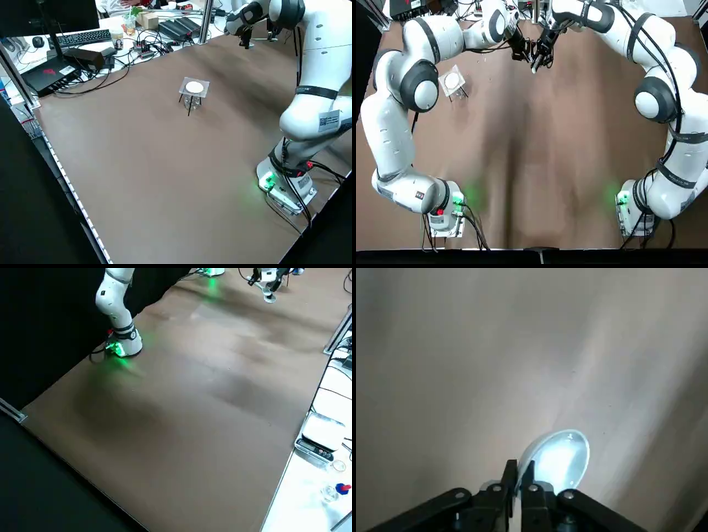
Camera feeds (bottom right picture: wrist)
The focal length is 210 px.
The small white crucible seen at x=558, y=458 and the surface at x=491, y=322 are 18.2 centimeters apart.
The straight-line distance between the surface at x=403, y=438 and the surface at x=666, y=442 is 61.5 centimeters.
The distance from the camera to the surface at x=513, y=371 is 29.8 centimeters.
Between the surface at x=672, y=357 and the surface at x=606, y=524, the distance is 47.4 centimeters.
